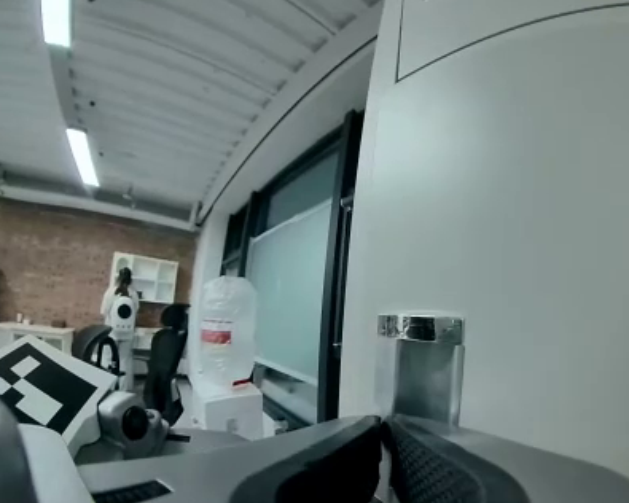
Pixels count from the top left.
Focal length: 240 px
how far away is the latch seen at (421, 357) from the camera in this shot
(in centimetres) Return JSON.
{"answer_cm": 10.3}

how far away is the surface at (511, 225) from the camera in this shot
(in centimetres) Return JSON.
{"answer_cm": 9.1}

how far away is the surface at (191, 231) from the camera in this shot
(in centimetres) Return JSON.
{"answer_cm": 443.6}

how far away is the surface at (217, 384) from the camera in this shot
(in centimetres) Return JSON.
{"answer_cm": 103.0}

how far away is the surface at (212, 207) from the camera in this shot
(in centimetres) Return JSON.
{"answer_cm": 376.6}

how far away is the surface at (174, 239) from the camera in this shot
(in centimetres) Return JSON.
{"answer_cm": 427.7}

